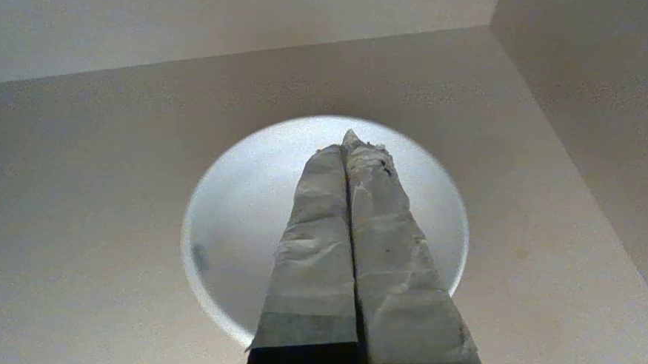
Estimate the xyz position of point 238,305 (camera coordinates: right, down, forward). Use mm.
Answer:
(-35, 50, 192)

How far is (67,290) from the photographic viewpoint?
25.3 cm

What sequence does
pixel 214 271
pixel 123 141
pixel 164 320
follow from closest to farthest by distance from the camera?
1. pixel 214 271
2. pixel 164 320
3. pixel 123 141

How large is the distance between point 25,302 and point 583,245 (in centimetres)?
30.1

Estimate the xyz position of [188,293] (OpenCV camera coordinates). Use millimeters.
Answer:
(-72, 59, 248)

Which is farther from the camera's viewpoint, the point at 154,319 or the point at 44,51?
the point at 44,51

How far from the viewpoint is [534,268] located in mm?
251

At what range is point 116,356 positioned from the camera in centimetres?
22.9

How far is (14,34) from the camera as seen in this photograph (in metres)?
0.339

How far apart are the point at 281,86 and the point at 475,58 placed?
5.76 inches

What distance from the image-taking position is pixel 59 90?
1.166 ft

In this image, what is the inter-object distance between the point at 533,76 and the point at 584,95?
0.056 metres

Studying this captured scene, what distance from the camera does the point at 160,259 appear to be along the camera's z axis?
0.263 meters

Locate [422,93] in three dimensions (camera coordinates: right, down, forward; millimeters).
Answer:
(69, -62, 339)

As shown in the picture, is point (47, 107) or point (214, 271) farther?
point (47, 107)

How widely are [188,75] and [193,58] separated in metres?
0.019

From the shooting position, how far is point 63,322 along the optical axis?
242 millimetres

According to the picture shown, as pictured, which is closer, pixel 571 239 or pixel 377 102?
pixel 571 239

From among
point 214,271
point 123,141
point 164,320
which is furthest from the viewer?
point 123,141

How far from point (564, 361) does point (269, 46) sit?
11.27 inches

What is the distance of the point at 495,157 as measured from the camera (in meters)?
0.300

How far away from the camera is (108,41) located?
0.353 metres

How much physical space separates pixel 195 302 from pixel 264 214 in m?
0.062
